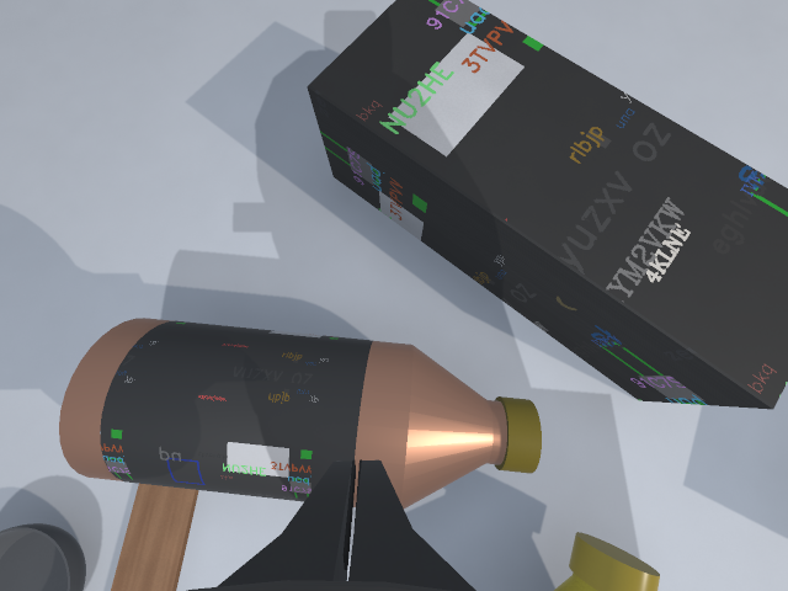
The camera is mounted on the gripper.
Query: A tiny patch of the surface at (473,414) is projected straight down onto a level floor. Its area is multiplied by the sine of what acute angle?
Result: approximately 52°
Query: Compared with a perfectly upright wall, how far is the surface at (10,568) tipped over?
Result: approximately 90°
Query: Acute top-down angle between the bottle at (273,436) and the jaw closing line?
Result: approximately 7°
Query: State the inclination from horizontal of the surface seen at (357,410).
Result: approximately 8°
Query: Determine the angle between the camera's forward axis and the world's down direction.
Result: approximately 14°
